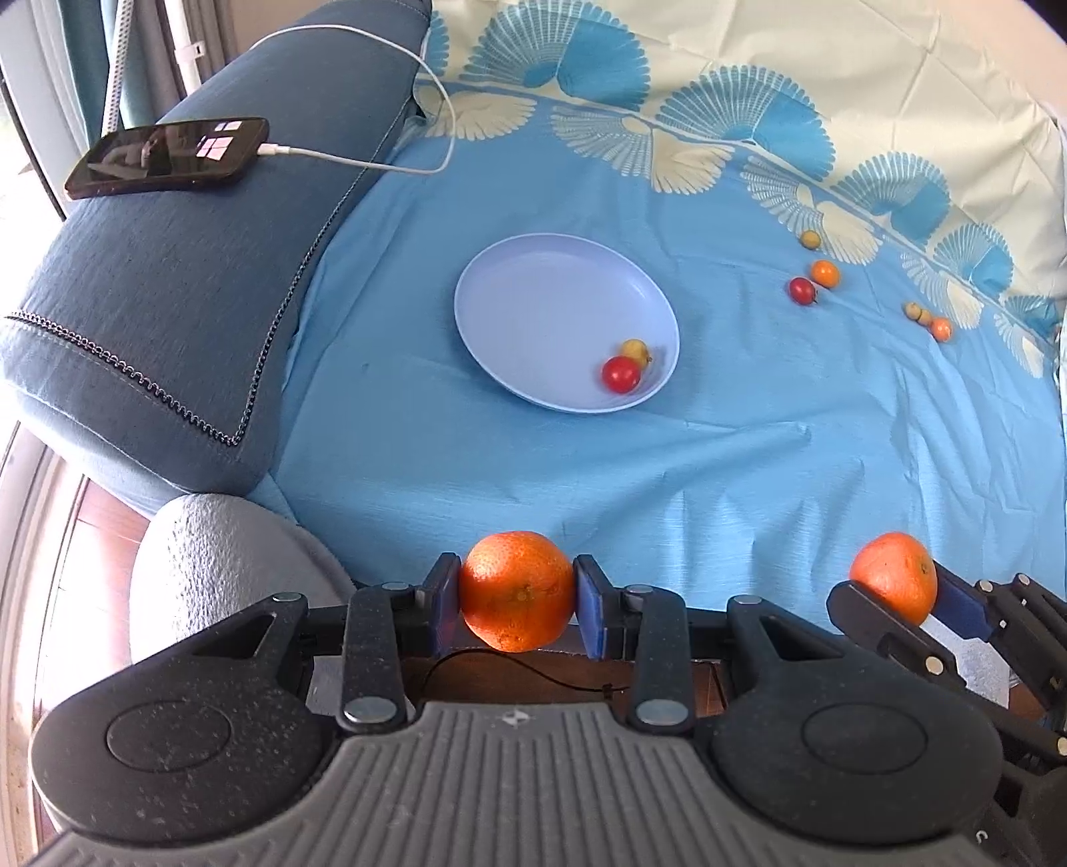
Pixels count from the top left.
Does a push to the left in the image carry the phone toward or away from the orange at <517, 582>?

away from

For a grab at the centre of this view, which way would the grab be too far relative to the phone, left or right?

right

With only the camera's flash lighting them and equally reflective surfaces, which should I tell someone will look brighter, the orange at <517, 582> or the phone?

the orange

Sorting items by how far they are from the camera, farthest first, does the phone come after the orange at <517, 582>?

no

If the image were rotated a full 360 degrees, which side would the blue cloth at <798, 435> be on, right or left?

right

